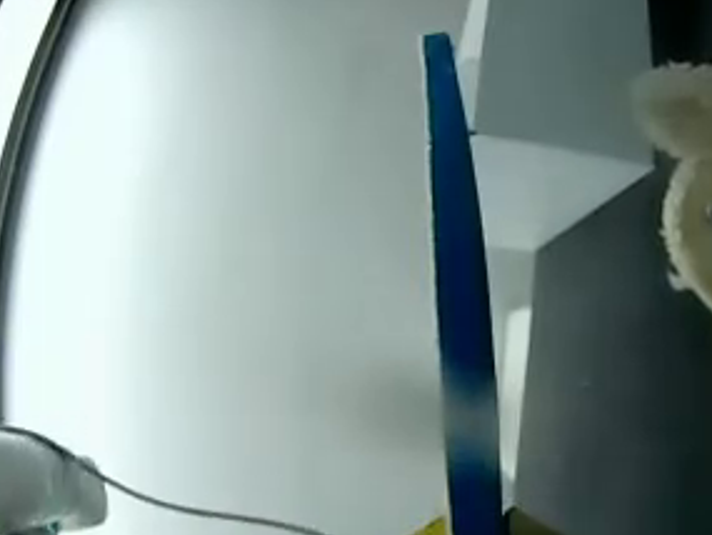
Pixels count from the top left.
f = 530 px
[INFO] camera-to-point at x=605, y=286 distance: 0.4 m
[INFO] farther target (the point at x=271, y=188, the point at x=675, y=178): the point at x=271, y=188
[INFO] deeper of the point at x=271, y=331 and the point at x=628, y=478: the point at x=271, y=331
